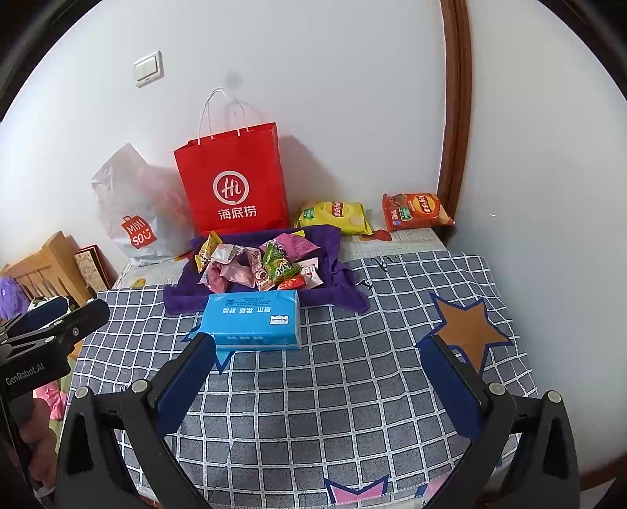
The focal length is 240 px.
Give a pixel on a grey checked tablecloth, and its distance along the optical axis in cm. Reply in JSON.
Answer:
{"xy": [353, 392], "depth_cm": 30.7}

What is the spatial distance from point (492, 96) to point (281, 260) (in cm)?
63.1

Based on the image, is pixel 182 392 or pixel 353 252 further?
pixel 353 252

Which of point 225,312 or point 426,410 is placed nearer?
point 426,410

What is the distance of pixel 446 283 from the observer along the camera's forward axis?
0.45 metres

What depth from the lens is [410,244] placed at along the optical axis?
1.839 ft

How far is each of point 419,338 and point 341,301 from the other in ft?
0.49

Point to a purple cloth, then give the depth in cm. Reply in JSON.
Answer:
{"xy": [333, 243], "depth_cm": 51.0}

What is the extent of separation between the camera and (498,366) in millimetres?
293

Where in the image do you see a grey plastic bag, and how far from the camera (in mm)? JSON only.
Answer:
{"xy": [129, 208], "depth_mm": 430}

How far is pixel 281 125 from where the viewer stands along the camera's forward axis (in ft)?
1.70

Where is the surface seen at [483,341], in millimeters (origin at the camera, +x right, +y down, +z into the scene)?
(283, 128, 331)

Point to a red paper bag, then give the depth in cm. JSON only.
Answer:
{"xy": [235, 180], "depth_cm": 48.7}

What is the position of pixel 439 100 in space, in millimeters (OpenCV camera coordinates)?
(329, -456, 483)

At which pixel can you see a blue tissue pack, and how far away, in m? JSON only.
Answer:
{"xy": [255, 323], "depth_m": 0.342}

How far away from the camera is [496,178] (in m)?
0.43

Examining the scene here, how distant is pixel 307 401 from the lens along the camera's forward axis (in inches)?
11.73

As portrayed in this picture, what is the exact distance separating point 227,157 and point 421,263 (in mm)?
476

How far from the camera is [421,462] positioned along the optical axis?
214mm

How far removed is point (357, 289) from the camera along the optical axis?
454 mm

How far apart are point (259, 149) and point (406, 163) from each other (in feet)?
1.34

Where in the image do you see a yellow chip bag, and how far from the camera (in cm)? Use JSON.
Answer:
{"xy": [333, 215], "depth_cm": 59.7}

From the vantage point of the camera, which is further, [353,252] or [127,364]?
[353,252]
